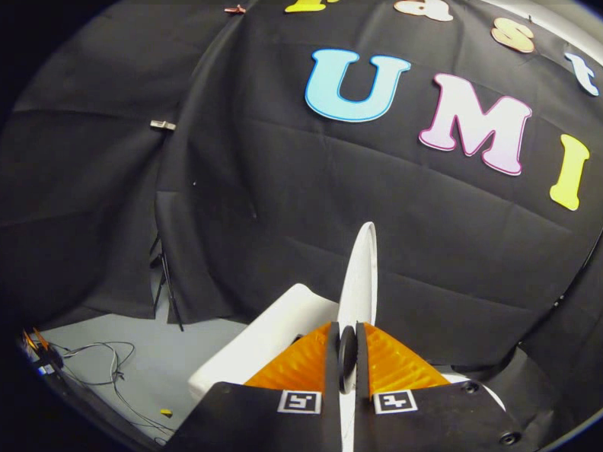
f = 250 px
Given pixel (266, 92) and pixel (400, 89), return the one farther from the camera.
pixel (266, 92)
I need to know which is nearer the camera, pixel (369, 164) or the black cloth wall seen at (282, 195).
pixel (369, 164)
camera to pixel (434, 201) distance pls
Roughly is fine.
around 703 mm
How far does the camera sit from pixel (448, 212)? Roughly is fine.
around 694 mm
